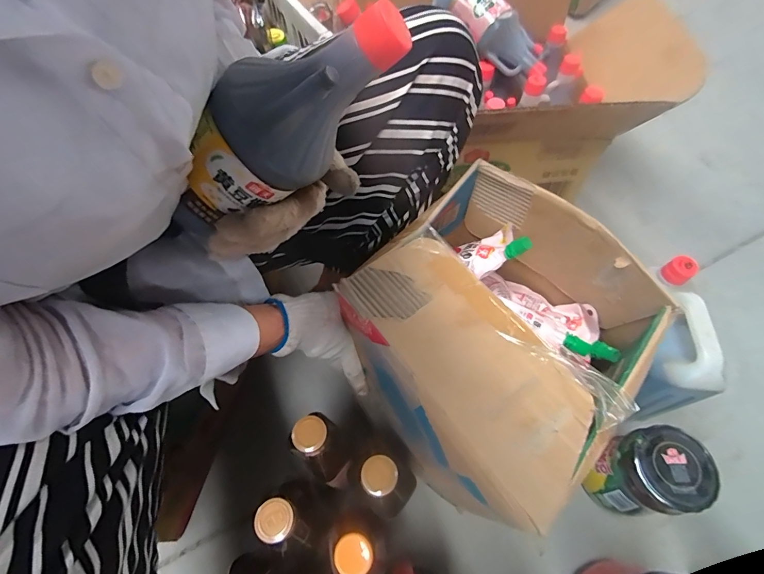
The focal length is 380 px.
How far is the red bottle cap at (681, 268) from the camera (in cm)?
46.3
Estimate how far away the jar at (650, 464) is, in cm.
46.7
